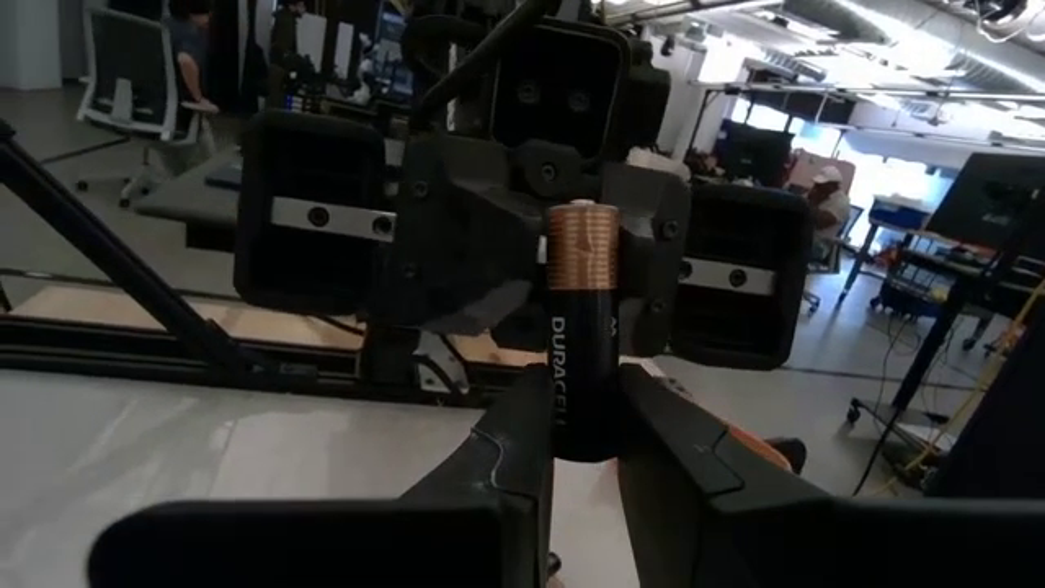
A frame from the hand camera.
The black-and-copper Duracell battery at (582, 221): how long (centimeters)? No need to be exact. My estimate is 5 cm.
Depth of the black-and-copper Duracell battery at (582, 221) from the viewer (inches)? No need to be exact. The black-and-copper Duracell battery at (582, 221) sits about 4 in away.
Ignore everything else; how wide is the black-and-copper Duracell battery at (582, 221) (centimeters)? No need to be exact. Maybe 1 cm.
